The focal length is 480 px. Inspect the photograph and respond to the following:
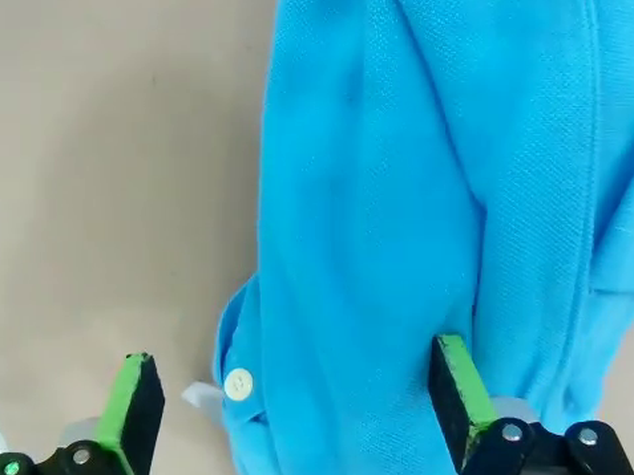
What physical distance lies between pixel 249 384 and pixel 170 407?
81 mm

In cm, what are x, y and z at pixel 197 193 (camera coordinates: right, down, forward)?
(-4.5, -1.7, 17.7)

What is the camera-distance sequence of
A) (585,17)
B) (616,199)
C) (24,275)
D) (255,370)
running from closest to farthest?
(585,17) < (616,199) < (255,370) < (24,275)

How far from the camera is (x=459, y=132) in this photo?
119mm

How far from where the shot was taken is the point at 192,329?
0.653 feet

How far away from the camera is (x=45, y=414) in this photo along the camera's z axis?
0.24 m

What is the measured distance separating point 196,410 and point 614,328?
18.4 centimetres

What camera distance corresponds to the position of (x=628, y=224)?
123 millimetres

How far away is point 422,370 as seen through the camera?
14.1 centimetres

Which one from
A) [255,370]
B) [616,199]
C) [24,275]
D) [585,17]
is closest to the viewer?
[585,17]

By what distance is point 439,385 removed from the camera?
13.0cm

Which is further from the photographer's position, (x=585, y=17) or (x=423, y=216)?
(x=423, y=216)

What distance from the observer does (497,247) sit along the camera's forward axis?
12.5cm

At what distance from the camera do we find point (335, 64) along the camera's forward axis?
126 millimetres

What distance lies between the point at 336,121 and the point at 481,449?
0.09 meters

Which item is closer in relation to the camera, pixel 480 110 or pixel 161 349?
pixel 480 110

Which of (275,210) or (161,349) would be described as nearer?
(275,210)

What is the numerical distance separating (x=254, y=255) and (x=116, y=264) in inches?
2.46

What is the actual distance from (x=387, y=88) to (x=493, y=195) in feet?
0.13

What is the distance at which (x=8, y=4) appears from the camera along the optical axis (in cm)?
15.8

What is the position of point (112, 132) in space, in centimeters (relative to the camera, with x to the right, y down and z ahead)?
(-7.9, -4.1, 17.2)

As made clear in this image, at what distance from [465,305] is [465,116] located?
54 millimetres

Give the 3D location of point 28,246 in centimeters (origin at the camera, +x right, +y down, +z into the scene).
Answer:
(-13.4, 0.4, 19.7)
